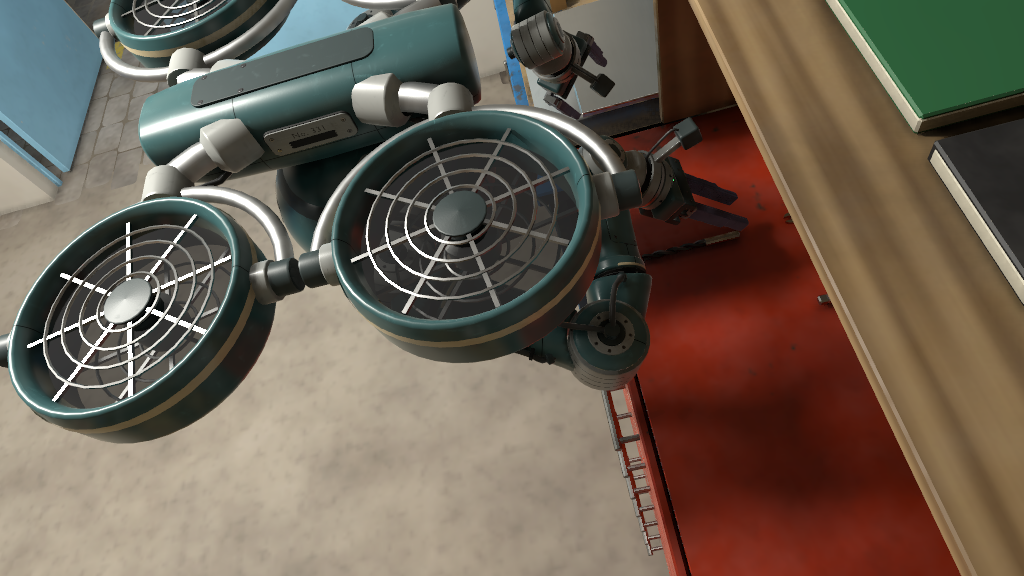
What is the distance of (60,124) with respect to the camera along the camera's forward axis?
3161 mm

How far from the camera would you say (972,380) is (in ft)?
1.474

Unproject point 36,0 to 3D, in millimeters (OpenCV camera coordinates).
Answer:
(-2253, -1362, 3205)

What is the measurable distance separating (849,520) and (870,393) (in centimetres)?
15.6

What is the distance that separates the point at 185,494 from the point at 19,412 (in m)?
0.861

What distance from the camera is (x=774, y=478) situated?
786 mm

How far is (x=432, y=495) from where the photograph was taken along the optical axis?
6.462ft

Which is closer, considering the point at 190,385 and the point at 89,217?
the point at 190,385

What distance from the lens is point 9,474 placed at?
2.352m

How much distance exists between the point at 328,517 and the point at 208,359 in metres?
1.587

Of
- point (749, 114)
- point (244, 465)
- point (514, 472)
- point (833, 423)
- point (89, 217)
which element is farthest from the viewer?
point (89, 217)

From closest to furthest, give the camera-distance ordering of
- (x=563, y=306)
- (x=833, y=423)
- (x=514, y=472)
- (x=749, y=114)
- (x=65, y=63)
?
(x=563, y=306) < (x=749, y=114) < (x=833, y=423) < (x=514, y=472) < (x=65, y=63)

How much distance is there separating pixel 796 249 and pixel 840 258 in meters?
0.439

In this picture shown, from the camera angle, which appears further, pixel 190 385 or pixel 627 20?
pixel 627 20

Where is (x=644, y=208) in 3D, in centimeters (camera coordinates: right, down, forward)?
(16.5, -9.9, 84.1)

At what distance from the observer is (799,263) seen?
36.16 inches

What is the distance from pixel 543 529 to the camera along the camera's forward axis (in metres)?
1.849

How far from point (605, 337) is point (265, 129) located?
16.72 inches

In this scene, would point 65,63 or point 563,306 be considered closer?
point 563,306

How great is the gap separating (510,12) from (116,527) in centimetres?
197.0

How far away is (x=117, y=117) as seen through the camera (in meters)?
3.304

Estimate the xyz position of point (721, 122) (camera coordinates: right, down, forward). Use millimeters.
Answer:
(333, -263, 1074)

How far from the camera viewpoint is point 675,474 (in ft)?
2.669
